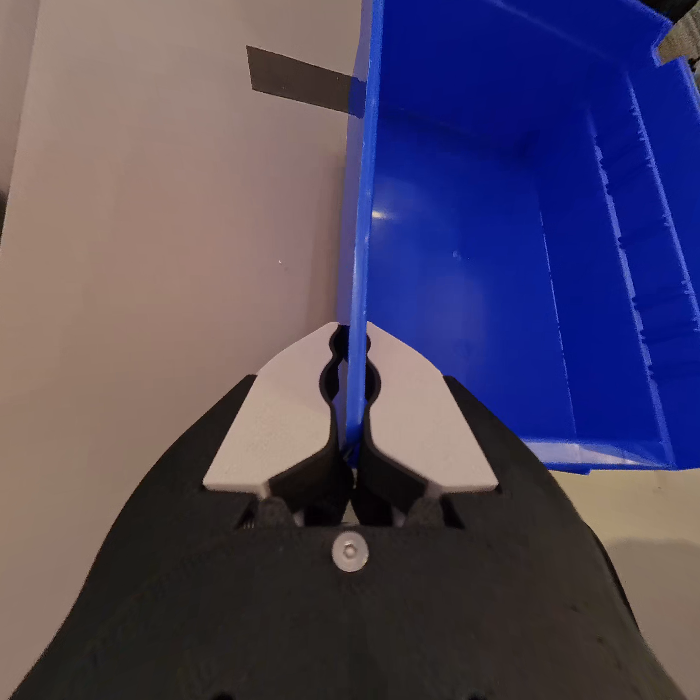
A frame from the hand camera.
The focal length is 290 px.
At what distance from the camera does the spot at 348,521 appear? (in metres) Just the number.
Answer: 0.192
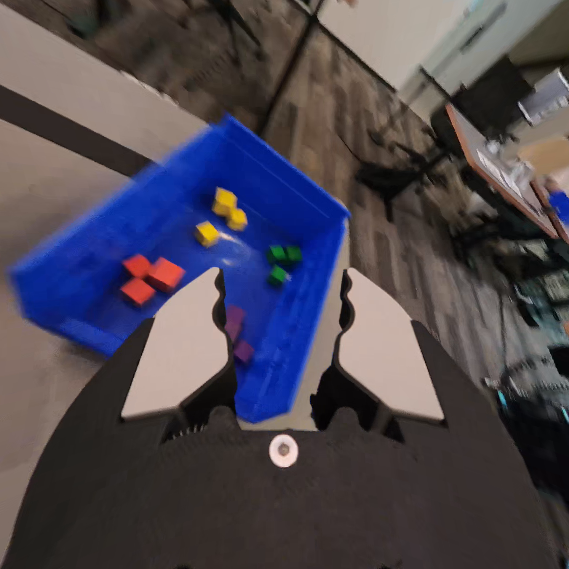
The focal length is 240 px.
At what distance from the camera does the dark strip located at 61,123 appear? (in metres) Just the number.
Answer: 0.299
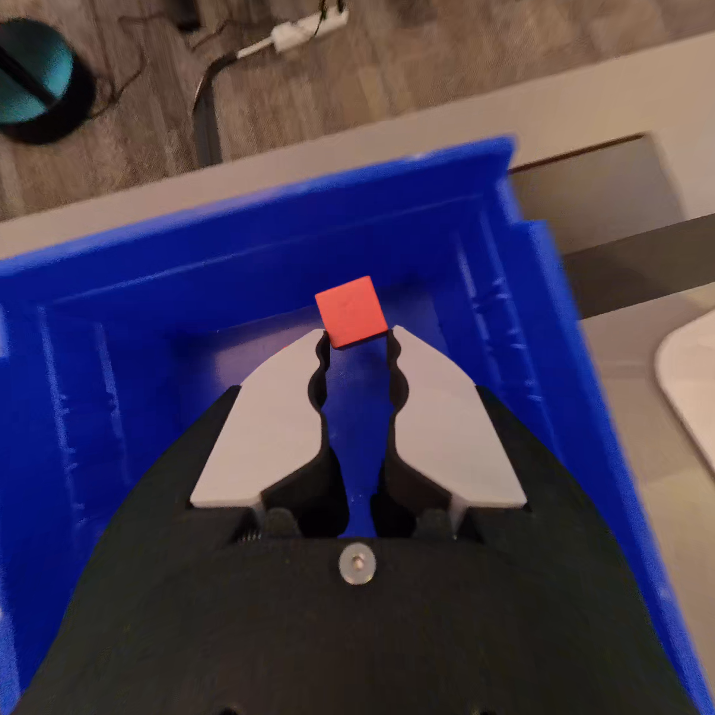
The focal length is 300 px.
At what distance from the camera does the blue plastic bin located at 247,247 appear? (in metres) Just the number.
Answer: 0.134
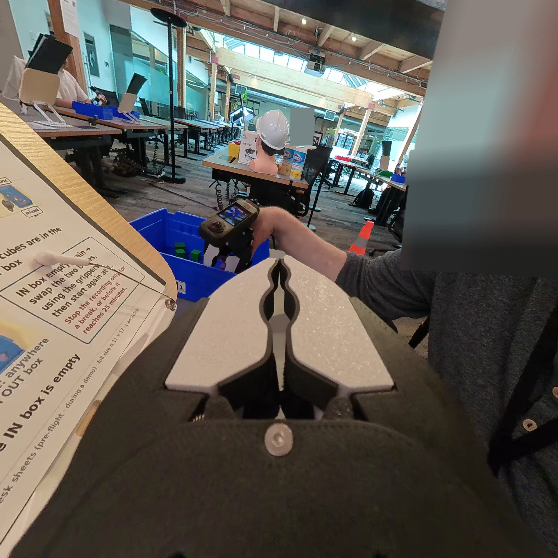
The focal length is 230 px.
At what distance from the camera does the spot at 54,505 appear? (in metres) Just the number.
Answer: 0.043
